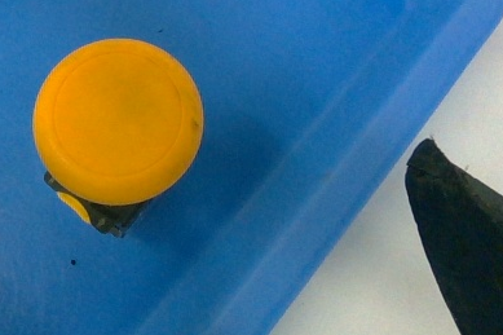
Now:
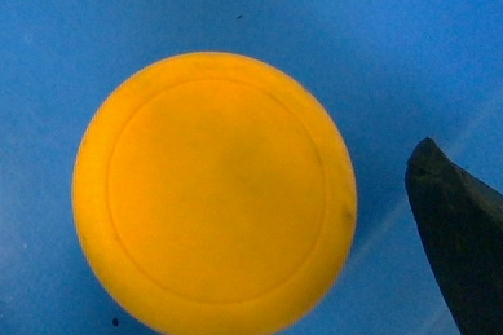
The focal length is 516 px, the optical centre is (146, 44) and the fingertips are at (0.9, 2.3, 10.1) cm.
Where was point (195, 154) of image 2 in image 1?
[106, 96]
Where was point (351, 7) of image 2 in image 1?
[242, 18]
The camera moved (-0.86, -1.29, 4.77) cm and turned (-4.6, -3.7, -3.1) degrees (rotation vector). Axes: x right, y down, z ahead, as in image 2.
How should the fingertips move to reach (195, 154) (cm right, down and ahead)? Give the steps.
Same point in image 1: (106, 96)
Lens distortion: small
Without the rotation = (106, 96) rotated by (4.6, 3.7, 3.1) degrees = (138, 53)
Disparity in y = 53 − 154 = -101 px
Pixels from centre = 53 − 44 = 9 px
Depth = (focal length × move down − pixels from centre × move ahead) / disparity = (516 × (-1.29) − 9 × 4.77) / (-101) = (-665.64 − 42.93) / (-101) = -708.57 / (-101) = 7.0 cm
Right of the camera = (x − centre x) × depth / focal length = (195 − 146) × 7.0 / 516 = 0.7 cm
Down from the camera = (y − centre y) × depth / focal length = (154 − 44) × 7.0 / 516 = 1.5 cm
From the fingertips = (right, down, depth) − fingertips = (0.7, 1.5, 7.0) − (0.9, 2.3, 10.1) = (-0.2, -0.8, -3.1) cm
Is that point where the fingertips would close? no
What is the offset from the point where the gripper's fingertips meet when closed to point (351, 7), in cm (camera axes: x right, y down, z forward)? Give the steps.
Same point in image 1: (242, 18)
Lens distortion: small
Without the rotation = (242, 18) rotated by (4.6, 3.7, 3.1) degrees = (280, -18)
Disparity in x = 280 − 351 = -71 px
Pixels from centre = 280 − 146 = 134 px
Depth = (focal length × move right − pixels from centre × move ahead) / disparity = (516 × (-0.86) − 134 × 4.77) / (-71) = (-443.76 − 639.18) / (-71) = -1082.94 / (-71) = 15.3 cm
Right of the camera = (x − centre x) × depth / focal length = (351 − 146) × 15.3 / 516 = 6.1 cm
Down from the camera = (y − centre y) × depth / focal length = (7 − 44) × 15.3 / 516 = -1.1 cm
From the fingertips = (right, down, depth) − fingertips = (6.1, -1.1, 15.3) − (0.9, 2.3, 10.1) = (5.2, -3.4, 5.2) cm
Is that point where the fingertips would close? no
